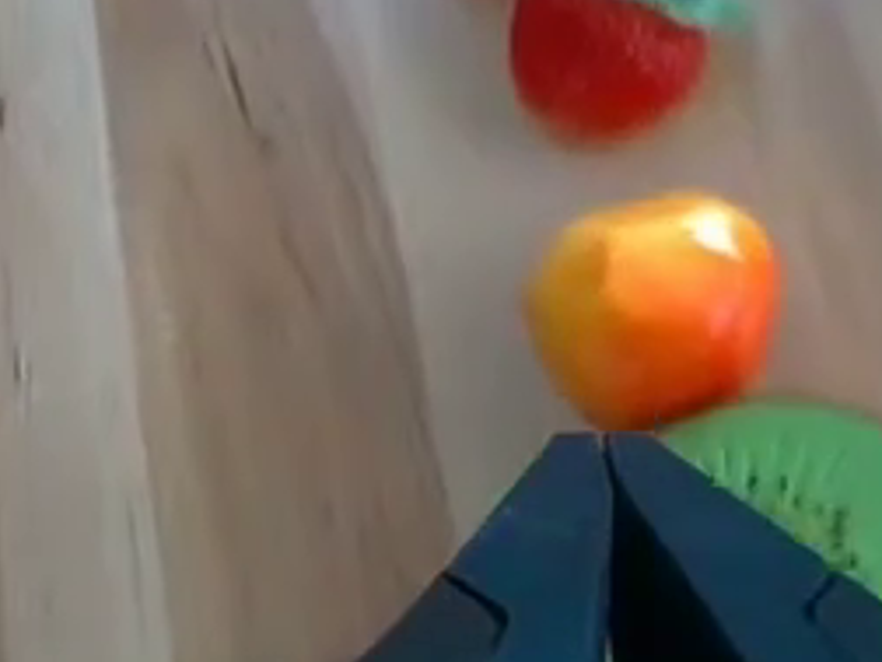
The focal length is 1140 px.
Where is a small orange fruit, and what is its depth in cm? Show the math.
Location: (652, 295)
Opposite edges: (536, 349), (778, 269)
Apparent size = sqrt((778 - 536)**2 + (349 - 269)**2) = 255 px
Actual size ~ 3.1 cm
Distance from the camera = focal length * actual size / apparent size = 1140 * 3.1 / 255 = 13.9 cm
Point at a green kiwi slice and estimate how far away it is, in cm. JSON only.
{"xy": [824, 467], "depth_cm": 12.1}
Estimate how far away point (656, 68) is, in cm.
15.5
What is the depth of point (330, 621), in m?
0.159
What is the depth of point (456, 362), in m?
0.164
